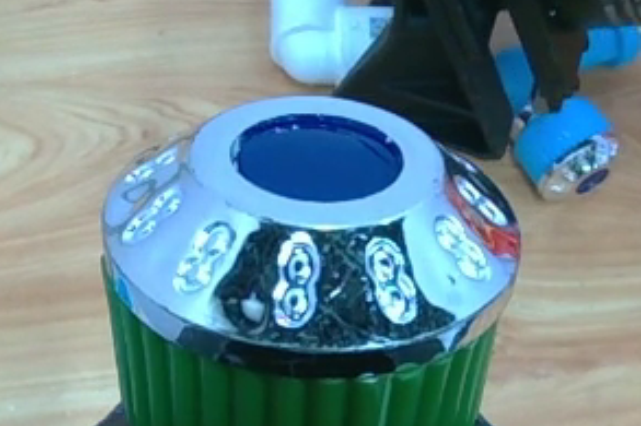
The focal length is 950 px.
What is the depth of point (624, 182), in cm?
40.5
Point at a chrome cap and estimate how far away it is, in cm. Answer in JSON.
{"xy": [313, 243], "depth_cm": 7.8}
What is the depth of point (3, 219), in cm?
37.6
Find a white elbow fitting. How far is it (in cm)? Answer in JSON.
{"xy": [327, 27], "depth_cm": 38.3}
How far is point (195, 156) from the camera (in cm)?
8.6
